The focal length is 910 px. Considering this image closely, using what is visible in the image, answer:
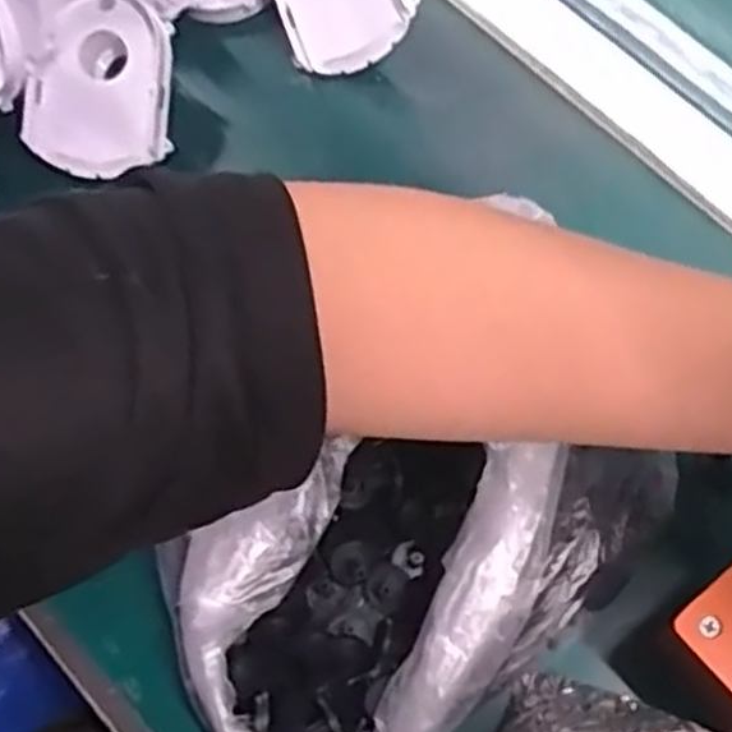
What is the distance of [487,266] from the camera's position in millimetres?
243

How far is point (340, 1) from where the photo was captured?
49.0 centimetres

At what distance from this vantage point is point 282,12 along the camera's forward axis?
0.494 metres

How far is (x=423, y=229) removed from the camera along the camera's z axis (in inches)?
9.90

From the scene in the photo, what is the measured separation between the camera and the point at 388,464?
371 mm

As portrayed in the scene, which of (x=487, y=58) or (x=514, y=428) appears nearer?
(x=514, y=428)

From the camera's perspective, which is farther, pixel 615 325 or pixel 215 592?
pixel 215 592

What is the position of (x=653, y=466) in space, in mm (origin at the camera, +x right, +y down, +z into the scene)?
(115, 40, 349)

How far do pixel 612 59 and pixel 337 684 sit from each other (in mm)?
613

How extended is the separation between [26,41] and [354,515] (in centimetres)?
26.5

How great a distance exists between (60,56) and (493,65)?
0.205 metres

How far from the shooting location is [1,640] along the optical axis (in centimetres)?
55.0

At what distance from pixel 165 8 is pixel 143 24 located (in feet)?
0.143

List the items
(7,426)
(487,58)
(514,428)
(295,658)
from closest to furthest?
(7,426), (514,428), (295,658), (487,58)

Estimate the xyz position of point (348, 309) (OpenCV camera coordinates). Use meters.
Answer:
(-0.003, -0.014, 0.249)

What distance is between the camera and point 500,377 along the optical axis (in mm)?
248

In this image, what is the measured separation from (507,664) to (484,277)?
15.9cm

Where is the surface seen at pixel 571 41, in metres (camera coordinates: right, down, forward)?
(0.172, -0.262, 0.766)

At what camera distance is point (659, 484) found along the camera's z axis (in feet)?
1.143

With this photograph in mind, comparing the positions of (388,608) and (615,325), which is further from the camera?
(388,608)

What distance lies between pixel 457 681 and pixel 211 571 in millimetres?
102

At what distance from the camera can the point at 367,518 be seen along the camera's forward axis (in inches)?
14.69

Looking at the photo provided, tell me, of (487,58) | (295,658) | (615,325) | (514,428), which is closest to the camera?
(615,325)
